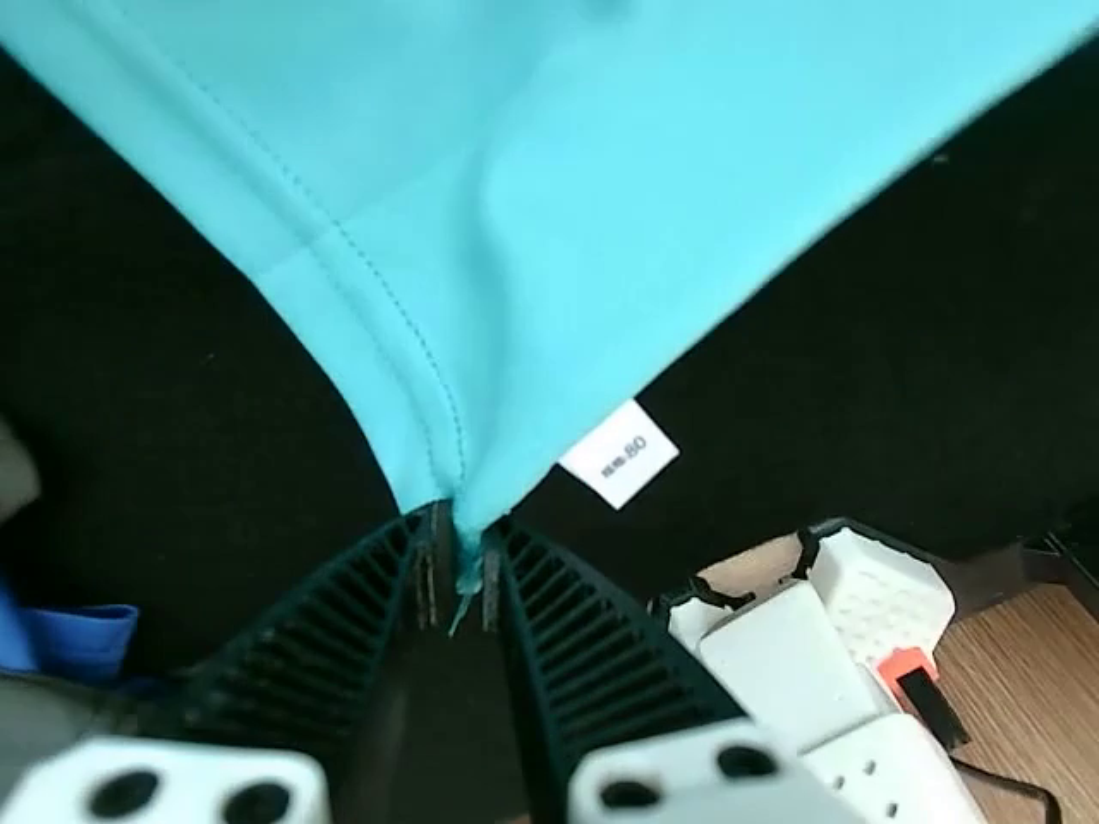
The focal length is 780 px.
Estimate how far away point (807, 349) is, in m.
0.210
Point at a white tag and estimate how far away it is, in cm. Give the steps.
Pixel: (619, 454)
Edges: (589, 485), (655, 425)
Span in the image = sqrt((655 - 589)**2 + (485 - 425)**2) = 89 px
Real span ~ 2.6 cm
Depth = focal length * real span / span in the image = 780 * 2.6 / 89 = 22.8 cm
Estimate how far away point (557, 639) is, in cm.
9.8
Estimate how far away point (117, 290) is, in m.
0.177
